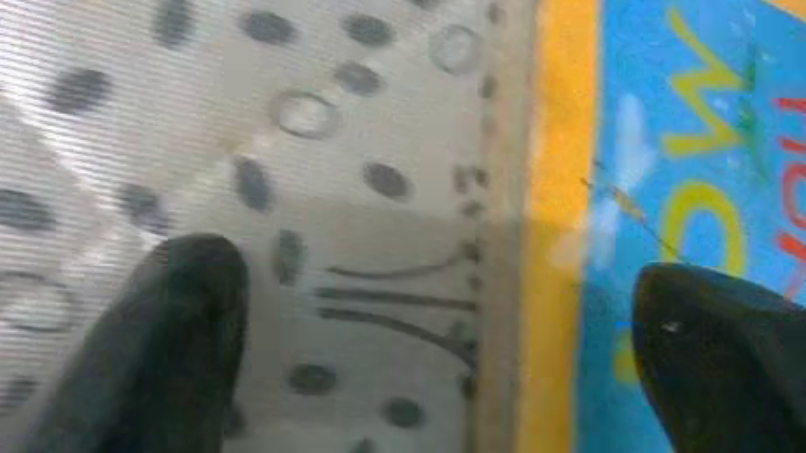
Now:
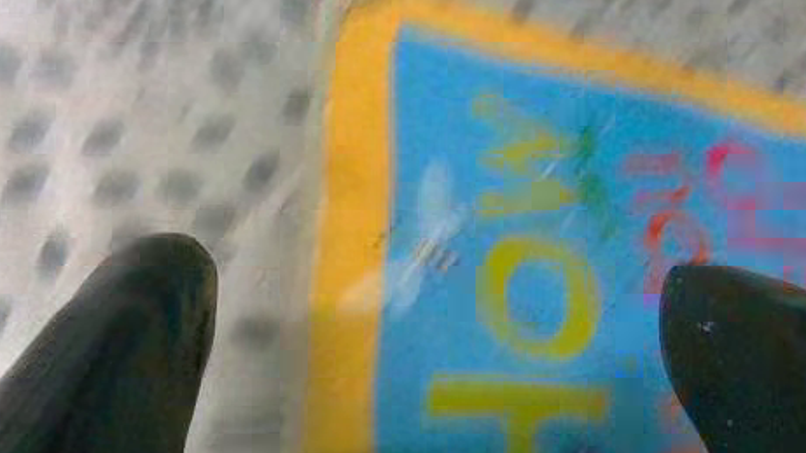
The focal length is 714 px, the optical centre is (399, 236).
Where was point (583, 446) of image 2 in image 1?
hidden
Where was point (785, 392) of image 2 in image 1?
on the gripper
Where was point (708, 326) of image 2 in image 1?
on the gripper
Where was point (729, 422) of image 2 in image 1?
on the gripper
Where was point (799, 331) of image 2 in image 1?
on the gripper
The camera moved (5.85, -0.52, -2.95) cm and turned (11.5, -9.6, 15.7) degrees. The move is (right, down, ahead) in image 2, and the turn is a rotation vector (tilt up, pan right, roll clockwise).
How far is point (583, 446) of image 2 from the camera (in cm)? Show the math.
Match in image 1: hidden, so can't triangulate
Estimated depth ≈ 14.3 cm
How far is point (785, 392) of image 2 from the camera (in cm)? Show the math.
Match in image 1: it moves with the camera, so can't triangulate
Estimated depth ≈ 7.4 cm
